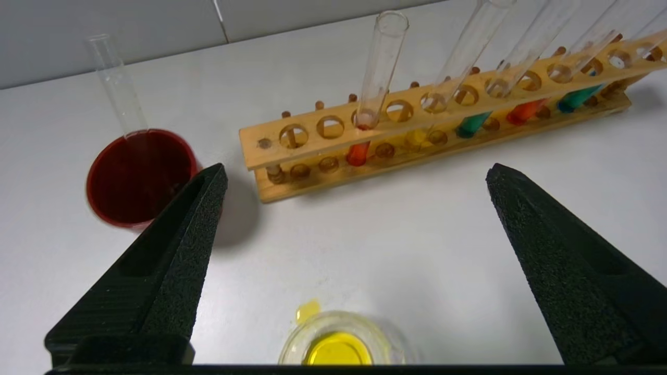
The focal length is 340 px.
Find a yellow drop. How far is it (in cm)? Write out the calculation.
Pixel: (307, 310)
Opposite edges: (295, 319), (319, 302)
Size in the image = sqrt((319 - 295)^2 + (319 - 302)^2) = 29 px
Real size ≈ 2.6 cm
Depth = focal length * real size / size in the image = 340 * 2.6 / 29 = 30.5 cm
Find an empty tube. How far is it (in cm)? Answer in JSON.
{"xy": [116, 83], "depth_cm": 39.1}
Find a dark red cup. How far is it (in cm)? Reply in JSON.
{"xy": [138, 176], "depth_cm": 29.3}
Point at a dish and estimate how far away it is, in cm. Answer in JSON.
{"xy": [338, 344], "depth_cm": 28.7}
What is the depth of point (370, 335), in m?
0.291
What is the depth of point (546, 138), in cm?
37.2
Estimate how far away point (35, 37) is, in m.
0.350
